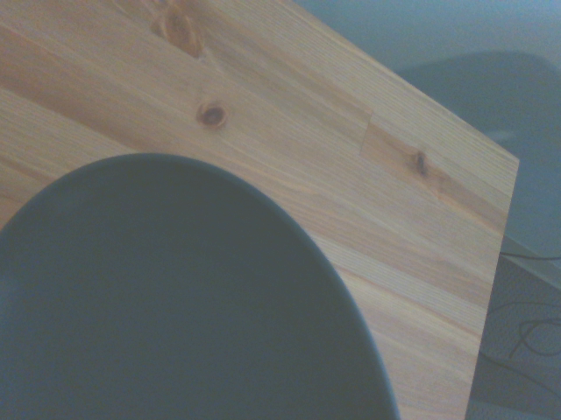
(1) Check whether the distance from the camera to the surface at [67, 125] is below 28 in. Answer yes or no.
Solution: yes
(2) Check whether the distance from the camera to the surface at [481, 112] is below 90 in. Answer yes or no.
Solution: yes
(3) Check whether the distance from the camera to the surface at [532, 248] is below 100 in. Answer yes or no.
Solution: yes
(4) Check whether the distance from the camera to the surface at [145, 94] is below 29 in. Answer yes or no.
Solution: yes
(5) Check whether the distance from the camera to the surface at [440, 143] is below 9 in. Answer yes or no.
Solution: no
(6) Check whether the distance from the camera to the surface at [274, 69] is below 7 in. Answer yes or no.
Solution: no
